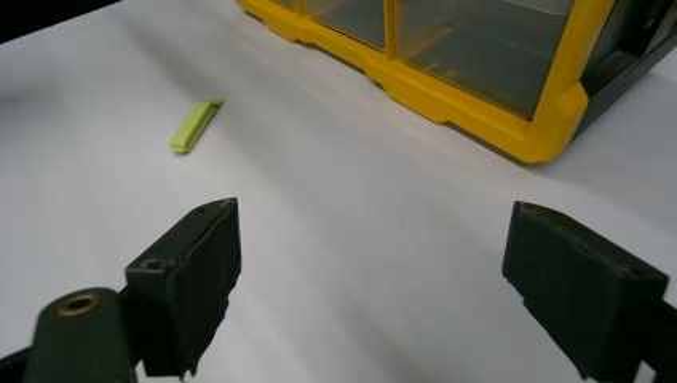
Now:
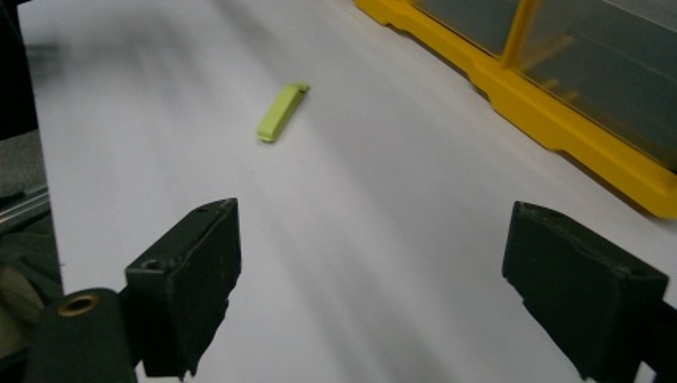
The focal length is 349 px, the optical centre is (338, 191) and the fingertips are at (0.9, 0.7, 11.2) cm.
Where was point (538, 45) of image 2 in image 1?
[418, 36]
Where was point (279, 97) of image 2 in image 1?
[191, 112]
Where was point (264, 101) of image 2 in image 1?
[176, 117]
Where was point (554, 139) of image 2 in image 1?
[441, 113]
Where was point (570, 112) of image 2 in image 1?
[449, 87]
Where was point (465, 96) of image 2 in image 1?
[365, 91]
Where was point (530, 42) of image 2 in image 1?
[409, 34]
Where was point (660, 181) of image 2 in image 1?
[519, 129]
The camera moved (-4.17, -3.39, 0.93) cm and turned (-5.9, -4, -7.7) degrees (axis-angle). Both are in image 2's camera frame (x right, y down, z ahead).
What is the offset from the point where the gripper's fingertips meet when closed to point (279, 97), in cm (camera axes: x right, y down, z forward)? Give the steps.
Match in image 1: (191, 112)
Lens distortion: small
With the camera's turn undone = (191, 112) rotated by (5.9, 4, 7.7) degrees = (229, 58)
Disparity in x = 229 − 279 = -50 px
Pixels from centre = 229 − 338 = -109 px
Depth = (focal length × move right − pixels from centre × move ahead) ÷ disparity = (349 × (-4.17) − (-109) × 0.93) ÷ (-50) = (-1455.33 − (-101.37)) ÷ (-50) = -1353.96 ÷ (-50) = 27.1 cm
Right of the camera = (x − centre x) × depth ÷ focal length = (279 − 338) × 27.1 ÷ 349 = -4.6 cm
Down from the camera = (y − centre y) × depth ÷ focal length = (97 − 191) × 27.1 ÷ 349 = -7.3 cm
Offset = (right, down, depth) − fingertips = (-4.6, -7.3, 27.1) − (0.9, 0.7, 11.2) = (-5.5, -8.0, 15.9) cm
Between the fingers? no
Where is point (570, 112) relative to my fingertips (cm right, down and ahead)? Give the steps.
Match in image 1: (449, 87)
Lens distortion: small
With the camera's turn undone = (449, 87) rotated by (5.9, 4, 7.7) degrees = (497, 62)
Disparity in x = 497 − 570 = -73 px
Pixels from centre = 497 − 338 = 159 px
Depth = (focal length × move right − pixels from centre × move ahead) ÷ disparity = (349 × (-4.17) − 159 × 0.93) ÷ (-73) = (-1455.33 − 147.87) ÷ (-73) = -1603.2 ÷ (-73) = 22.0 cm
Right of the camera ≈ 14.8 cm
Down from the camera ≈ -5.1 cm
Offset = (right, down, depth) − fingertips = (14.8, -5.1, 22.0) − (0.9, 0.7, 11.2) = (13.9, -5.8, 10.8) cm
Between the fingers? no
